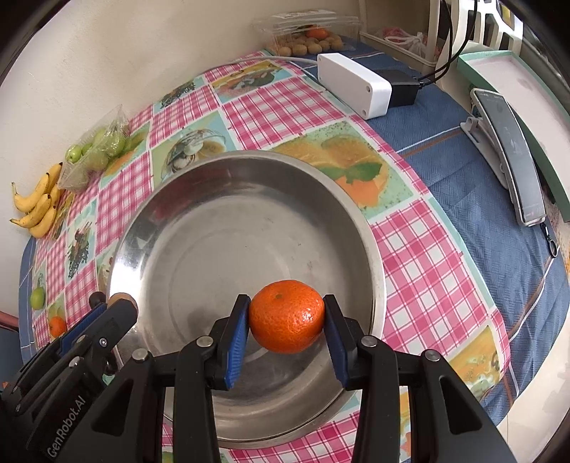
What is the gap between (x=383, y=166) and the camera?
0.18 meters

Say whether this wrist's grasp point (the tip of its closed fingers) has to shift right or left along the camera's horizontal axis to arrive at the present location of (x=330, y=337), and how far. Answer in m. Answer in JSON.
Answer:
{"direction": "right", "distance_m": 0.020}

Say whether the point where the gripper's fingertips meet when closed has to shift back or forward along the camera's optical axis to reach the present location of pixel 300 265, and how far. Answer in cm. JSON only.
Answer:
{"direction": "forward", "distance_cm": 3.2}

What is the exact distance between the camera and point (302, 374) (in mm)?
133

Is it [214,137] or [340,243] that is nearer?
[340,243]

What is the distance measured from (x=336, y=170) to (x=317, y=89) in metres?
0.14

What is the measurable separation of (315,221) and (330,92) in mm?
195

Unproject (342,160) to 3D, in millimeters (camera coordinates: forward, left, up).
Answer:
(186, -54, 78)

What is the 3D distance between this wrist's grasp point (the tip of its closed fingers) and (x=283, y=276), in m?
0.04

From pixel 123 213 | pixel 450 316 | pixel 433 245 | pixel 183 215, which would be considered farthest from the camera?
pixel 123 213

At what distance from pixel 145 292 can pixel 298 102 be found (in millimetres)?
273

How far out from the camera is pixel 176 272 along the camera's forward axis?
0.591 ft

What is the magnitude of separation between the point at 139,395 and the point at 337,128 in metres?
0.25

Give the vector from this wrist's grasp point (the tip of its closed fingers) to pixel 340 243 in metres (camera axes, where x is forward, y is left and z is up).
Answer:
(0.018, -0.038, 0.038)

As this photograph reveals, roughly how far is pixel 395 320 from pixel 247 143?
0.22 meters

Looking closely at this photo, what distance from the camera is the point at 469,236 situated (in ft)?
0.46

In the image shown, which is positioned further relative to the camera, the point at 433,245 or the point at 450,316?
the point at 433,245

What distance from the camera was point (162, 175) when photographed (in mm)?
229

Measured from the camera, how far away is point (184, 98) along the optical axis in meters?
0.30

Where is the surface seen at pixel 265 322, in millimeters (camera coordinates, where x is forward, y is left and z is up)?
(95, 9, -35)

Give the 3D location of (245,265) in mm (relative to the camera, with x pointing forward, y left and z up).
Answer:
(170, 30, -16)

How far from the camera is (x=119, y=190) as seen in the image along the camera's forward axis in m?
0.24

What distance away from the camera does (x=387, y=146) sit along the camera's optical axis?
0.18m

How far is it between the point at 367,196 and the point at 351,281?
0.250ft

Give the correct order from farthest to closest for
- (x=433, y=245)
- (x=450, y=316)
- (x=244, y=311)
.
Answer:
1. (x=433, y=245)
2. (x=450, y=316)
3. (x=244, y=311)

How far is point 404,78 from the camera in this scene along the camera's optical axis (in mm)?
175

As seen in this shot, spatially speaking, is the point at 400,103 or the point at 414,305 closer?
the point at 414,305
